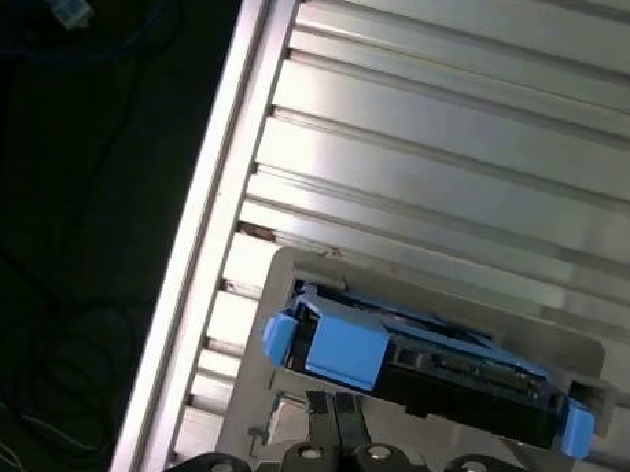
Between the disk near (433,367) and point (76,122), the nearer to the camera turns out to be the disk near (433,367).
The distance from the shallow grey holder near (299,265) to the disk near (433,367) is 6.0in.
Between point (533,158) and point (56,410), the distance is 47.2in.
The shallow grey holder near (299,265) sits 13.4in from the camera.
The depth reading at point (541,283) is 14.0in.
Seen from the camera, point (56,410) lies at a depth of 47.5in.
